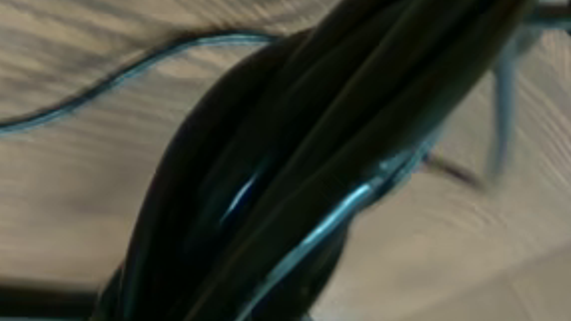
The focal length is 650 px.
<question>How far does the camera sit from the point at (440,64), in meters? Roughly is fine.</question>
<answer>Approx. 0.09 m</answer>
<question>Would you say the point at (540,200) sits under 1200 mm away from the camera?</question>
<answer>Yep</answer>
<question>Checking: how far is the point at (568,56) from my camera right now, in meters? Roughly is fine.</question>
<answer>Approx. 0.36 m</answer>
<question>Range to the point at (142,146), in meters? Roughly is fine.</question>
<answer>Approx. 0.27 m</answer>
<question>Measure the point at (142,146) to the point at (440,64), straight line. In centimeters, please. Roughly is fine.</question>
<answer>Approx. 20 cm</answer>
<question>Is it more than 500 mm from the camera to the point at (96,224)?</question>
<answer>Nope</answer>
